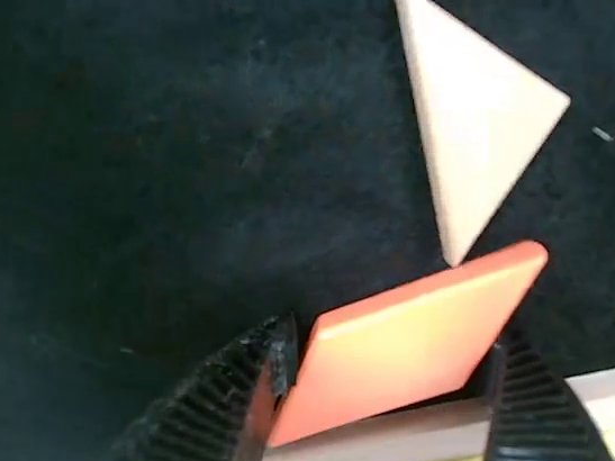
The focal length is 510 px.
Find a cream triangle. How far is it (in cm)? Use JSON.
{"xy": [471, 125], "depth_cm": 9.2}
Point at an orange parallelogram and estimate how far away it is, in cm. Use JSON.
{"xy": [415, 339], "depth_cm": 11.4}
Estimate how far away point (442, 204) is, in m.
0.100
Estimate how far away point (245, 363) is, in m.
0.106
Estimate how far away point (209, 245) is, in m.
0.105
